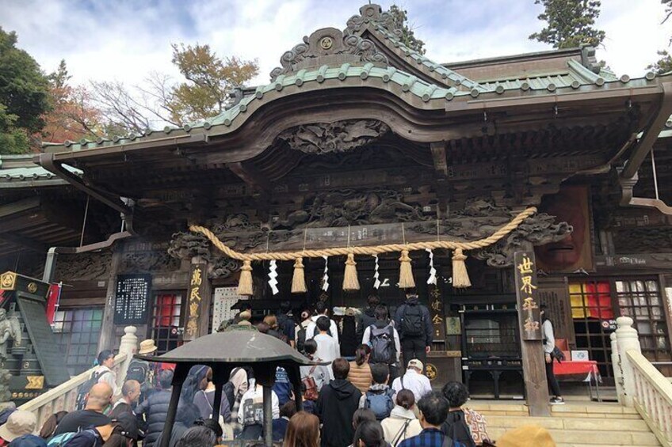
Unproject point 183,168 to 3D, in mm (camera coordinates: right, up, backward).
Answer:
(-2970, 1080, -9039)

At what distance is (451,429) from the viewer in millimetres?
4203

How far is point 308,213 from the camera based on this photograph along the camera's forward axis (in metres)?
9.59

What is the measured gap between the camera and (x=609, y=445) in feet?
21.4

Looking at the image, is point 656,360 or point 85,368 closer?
point 656,360

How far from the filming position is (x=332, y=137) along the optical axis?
317 inches

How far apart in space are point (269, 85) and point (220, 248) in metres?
3.39

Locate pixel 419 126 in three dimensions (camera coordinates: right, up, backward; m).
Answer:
(1.38, 1.59, -7.64)

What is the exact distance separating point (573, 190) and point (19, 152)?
18.5 metres

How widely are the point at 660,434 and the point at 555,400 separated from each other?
6.18ft

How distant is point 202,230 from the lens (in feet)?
31.3

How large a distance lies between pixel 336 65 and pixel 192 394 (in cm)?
609

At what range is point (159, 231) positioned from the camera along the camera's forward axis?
11703 mm

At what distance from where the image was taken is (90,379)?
292 inches

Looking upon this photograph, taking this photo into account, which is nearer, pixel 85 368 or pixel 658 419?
pixel 658 419

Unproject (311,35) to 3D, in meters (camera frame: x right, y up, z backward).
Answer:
(-0.46, 3.59, -8.87)

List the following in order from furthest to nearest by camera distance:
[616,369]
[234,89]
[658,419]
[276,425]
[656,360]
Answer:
[234,89] → [656,360] → [616,369] → [658,419] → [276,425]

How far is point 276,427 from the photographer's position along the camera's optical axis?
4.85 metres

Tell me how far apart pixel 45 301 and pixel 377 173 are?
26.3 feet

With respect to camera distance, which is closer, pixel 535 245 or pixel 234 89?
pixel 535 245

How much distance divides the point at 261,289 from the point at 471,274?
15.9 feet

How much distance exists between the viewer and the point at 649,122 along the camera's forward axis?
675 centimetres

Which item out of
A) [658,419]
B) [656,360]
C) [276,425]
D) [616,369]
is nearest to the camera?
[276,425]
